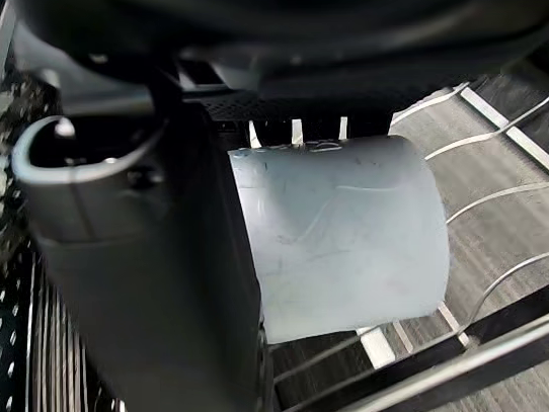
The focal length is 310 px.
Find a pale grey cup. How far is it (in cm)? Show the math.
Position in the image: (341, 234)
Endpoints: (330, 142), (362, 327)
Size in pixels = √((362 - 330)² + (327 - 142)²) = 188 px
True size ≈ 5.7 cm
Distance from the camera = focal length · true size / size in pixels = 310 · 5.7 / 188 = 9.4 cm
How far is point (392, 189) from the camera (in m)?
0.090
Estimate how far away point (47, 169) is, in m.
0.041
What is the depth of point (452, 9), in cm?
4.6
